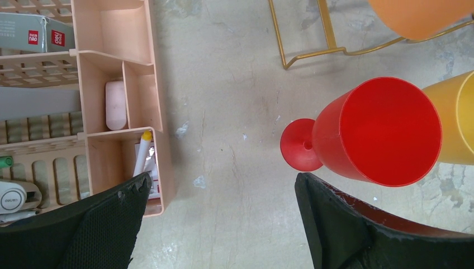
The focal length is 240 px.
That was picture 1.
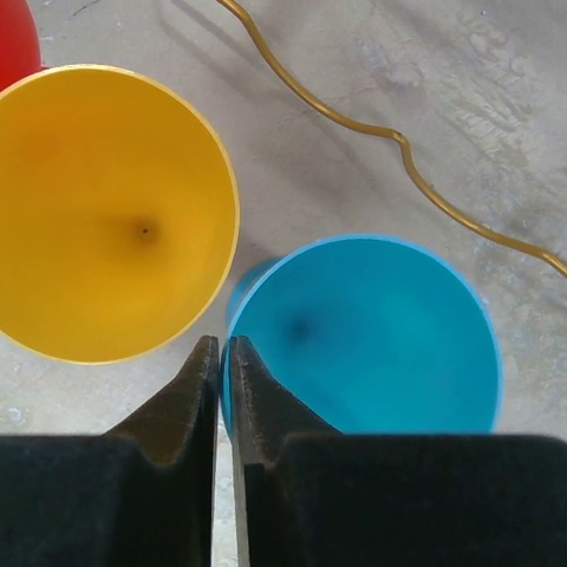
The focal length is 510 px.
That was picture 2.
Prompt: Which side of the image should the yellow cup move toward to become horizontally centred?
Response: right

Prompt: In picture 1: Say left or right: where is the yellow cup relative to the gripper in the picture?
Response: right

